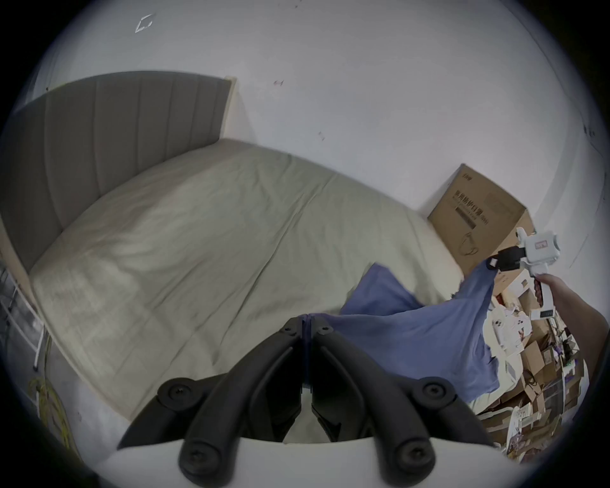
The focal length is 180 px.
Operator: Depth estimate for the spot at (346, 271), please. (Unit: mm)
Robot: 407 mm
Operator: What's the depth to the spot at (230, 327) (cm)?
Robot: 23.6 cm
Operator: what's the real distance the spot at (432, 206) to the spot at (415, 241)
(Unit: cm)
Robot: 64.3 cm
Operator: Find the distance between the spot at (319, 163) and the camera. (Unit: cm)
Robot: 100.8 cm
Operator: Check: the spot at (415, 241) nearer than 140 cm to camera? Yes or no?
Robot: Yes
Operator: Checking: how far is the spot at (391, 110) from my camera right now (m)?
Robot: 0.750 m
